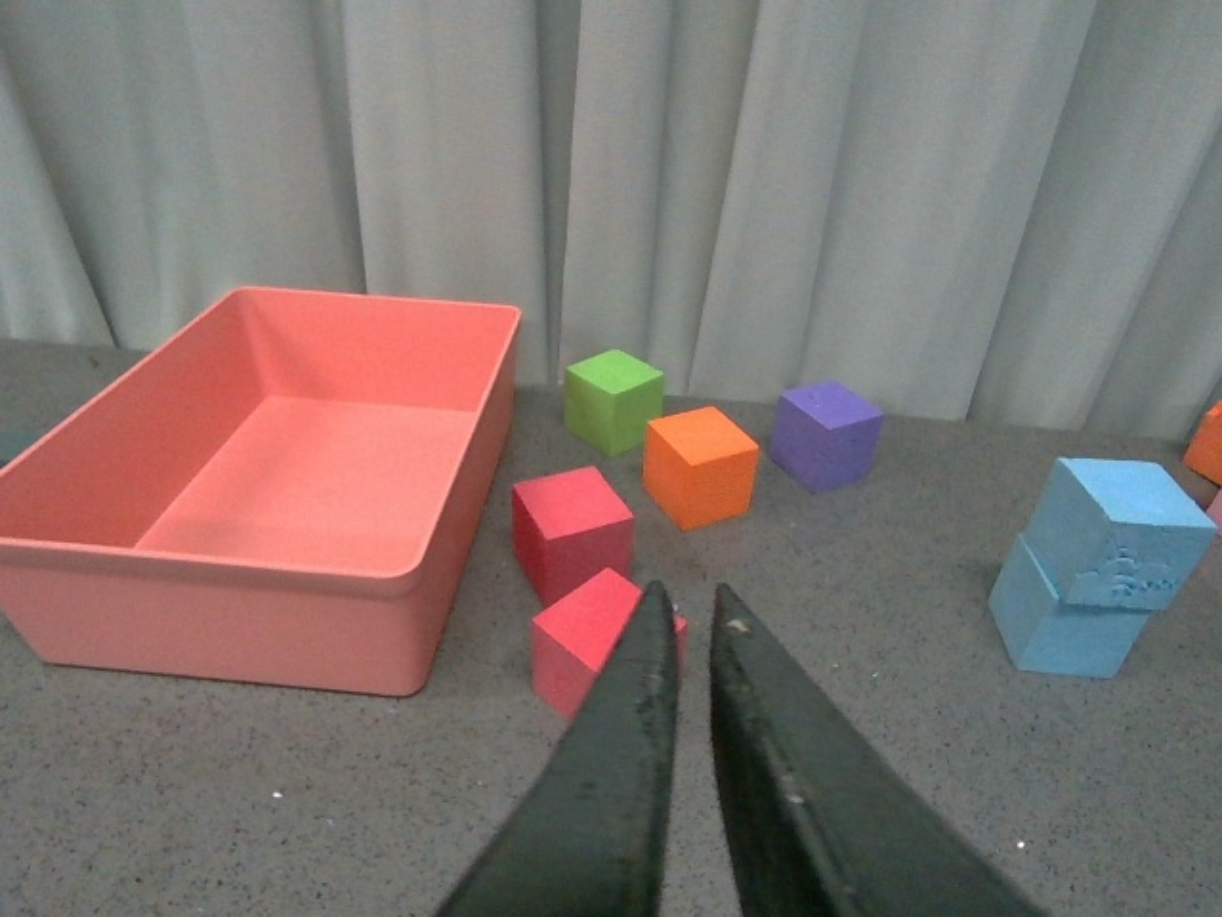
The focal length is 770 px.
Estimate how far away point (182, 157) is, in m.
0.671
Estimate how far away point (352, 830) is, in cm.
35.7
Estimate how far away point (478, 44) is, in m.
0.583
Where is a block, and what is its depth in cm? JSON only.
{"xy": [701, 459], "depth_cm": 52.9}
